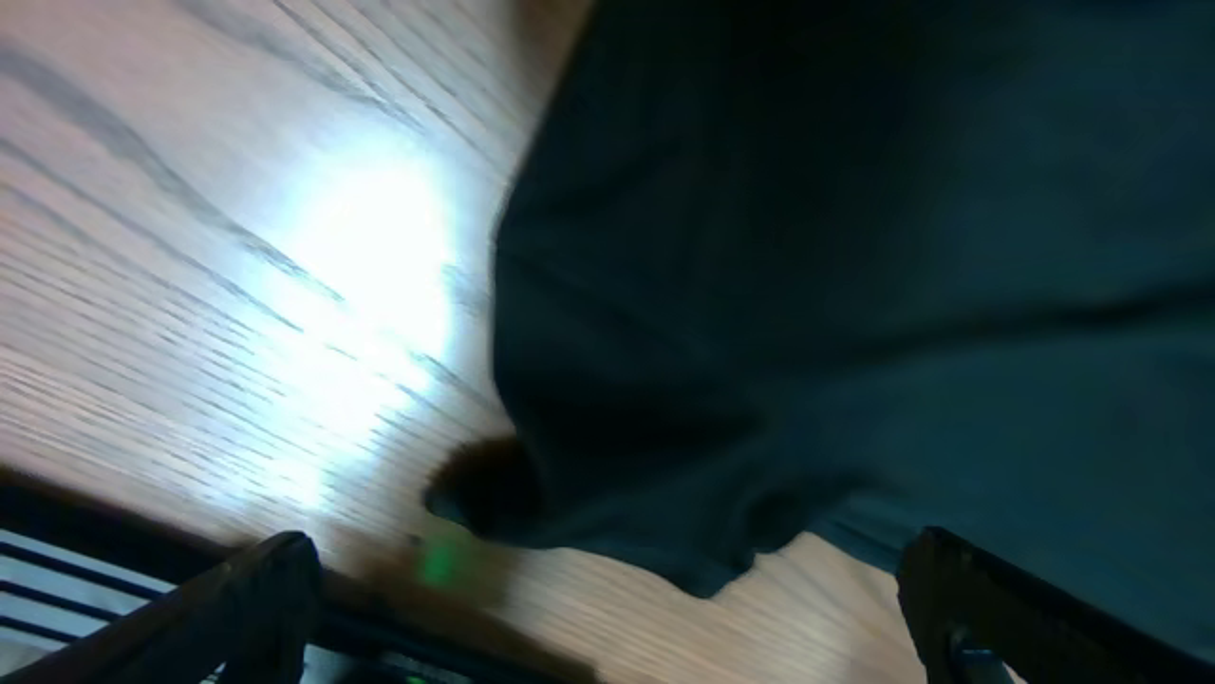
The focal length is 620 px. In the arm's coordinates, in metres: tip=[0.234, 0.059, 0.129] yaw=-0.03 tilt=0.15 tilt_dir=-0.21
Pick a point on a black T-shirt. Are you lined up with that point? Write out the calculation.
Black T-shirt: at (855, 282)
Spot straight below the gripper: (551, 252)
Gap right in the picture ≈ 0.120 m
Gap up in the picture ≈ -0.016 m
Picture right, in the arm's axes = (cos(yaw), sin(yaw)) = (cos(-0.03), sin(-0.03)) = (1.000, -0.030)
Picture up, in the arm's axes = (-sin(yaw), cos(yaw)) = (0.030, 1.000)
Move = gap right * picture right + gap up * picture up = 0.120 * (1.000, -0.030) + (-0.016) * (0.030, 1.000) = (0.120, -0.020) m
Goal = tip + move = (0.234, 0.059) + (0.120, -0.020) = (0.354, 0.039) m
Length of the move = sqrt(0.120^2 + (-0.020)^2) = 0.122 m
Lined up (within 0.02 m)? 0.122 >= 0.02, so no
